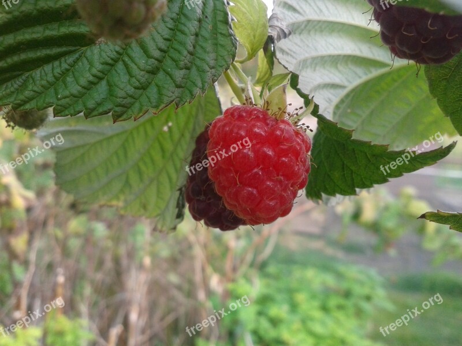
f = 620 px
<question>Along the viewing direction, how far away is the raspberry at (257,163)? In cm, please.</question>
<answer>10.8 centimeters</answer>
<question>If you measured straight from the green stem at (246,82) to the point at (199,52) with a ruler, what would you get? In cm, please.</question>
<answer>1.3 centimeters</answer>
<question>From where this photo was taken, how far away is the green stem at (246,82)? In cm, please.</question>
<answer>10.8 centimeters</answer>
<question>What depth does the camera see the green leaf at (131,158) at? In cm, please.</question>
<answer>13.5 centimeters</answer>
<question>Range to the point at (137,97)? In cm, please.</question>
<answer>9.5 centimeters</answer>
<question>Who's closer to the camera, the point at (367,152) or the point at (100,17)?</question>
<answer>the point at (100,17)</answer>
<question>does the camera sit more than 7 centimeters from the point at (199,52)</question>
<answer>yes</answer>
